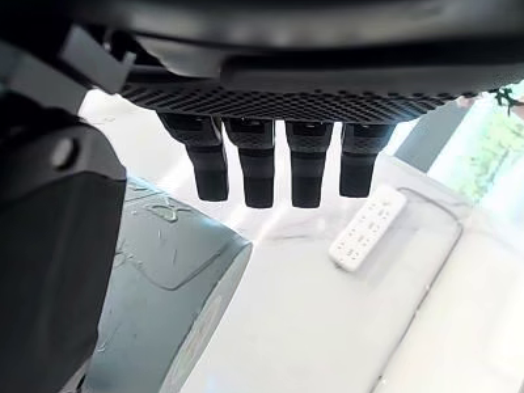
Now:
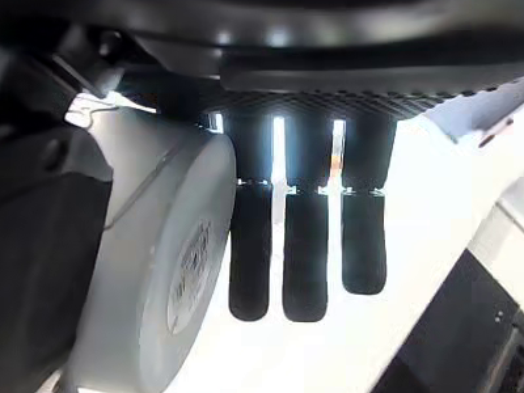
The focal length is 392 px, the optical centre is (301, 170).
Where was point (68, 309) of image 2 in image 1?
on the gripper
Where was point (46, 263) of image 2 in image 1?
on the gripper
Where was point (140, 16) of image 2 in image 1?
on the gripper
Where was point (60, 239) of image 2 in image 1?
on the gripper
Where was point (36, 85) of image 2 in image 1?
on the gripper
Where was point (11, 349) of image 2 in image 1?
on the gripper
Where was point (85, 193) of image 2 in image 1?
on the gripper
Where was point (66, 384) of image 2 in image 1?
on the gripper
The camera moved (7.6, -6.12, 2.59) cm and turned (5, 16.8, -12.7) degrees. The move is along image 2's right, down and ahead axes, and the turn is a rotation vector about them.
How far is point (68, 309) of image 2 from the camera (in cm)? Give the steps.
Same point in image 1: it moves with the camera, so can't triangulate
Depth ≈ 7.1 cm
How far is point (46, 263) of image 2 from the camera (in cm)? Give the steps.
Same point in image 1: it moves with the camera, so can't triangulate
Depth ≈ 6.2 cm
